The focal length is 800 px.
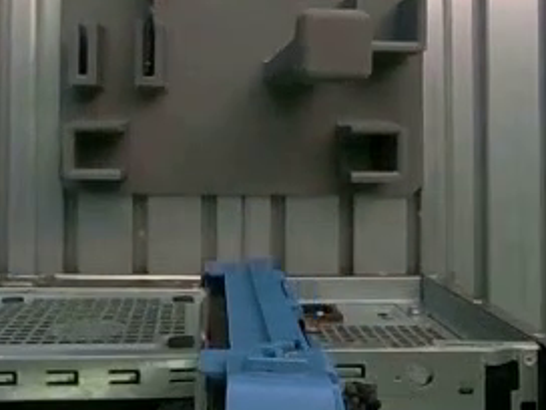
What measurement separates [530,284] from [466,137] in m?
0.093

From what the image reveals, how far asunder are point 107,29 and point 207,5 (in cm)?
5.8

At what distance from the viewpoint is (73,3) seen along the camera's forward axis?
432 millimetres

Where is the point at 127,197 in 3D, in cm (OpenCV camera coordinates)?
(-8.3, -0.4, 44.9)

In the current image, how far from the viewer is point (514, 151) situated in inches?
18.68

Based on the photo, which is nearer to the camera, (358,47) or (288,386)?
(288,386)

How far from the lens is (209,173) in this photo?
449 mm

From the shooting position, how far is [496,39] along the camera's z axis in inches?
18.43

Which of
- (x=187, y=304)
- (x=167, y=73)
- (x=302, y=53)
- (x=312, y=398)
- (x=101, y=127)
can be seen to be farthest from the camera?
(x=167, y=73)

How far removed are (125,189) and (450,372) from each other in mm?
216

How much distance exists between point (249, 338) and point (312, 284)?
0.288 meters

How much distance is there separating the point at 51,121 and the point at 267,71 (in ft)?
0.414

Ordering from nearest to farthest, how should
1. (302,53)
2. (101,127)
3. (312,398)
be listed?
(312,398), (302,53), (101,127)

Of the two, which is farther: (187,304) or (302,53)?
(187,304)

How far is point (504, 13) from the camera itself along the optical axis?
46.8 centimetres

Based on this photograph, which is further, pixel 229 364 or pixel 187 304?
pixel 187 304

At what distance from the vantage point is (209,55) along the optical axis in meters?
0.442

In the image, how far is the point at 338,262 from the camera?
1.529 ft

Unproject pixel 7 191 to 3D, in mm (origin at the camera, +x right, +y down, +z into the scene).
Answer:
(-151, -7, 442)

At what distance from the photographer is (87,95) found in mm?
433

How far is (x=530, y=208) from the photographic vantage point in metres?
0.478

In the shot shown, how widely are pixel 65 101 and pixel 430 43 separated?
0.701 feet

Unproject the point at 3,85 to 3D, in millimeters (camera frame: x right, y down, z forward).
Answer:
(-154, -68, 438)
